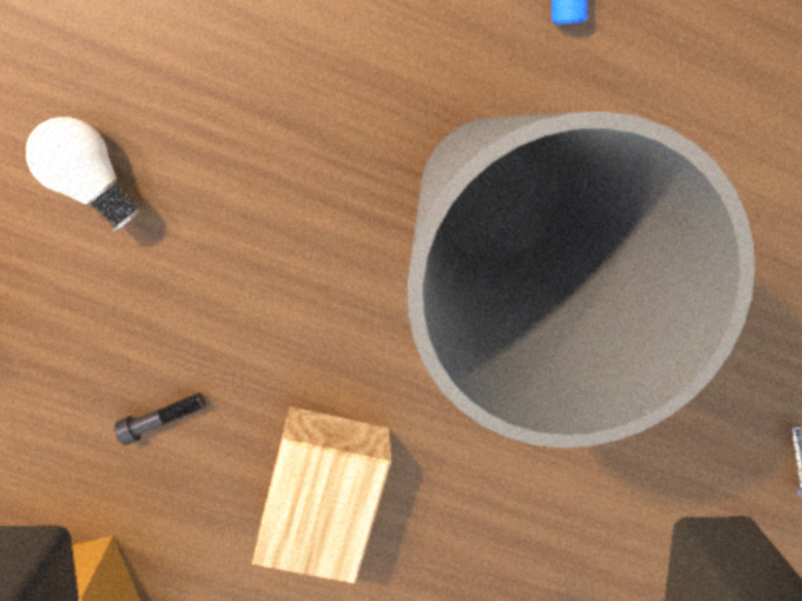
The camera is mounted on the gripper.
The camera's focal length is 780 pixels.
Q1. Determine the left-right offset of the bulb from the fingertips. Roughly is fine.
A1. left by 9 cm

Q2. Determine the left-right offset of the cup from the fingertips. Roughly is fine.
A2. right by 6 cm

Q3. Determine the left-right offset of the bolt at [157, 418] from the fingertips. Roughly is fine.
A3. left by 8 cm

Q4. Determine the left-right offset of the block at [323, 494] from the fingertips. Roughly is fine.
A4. left by 2 cm

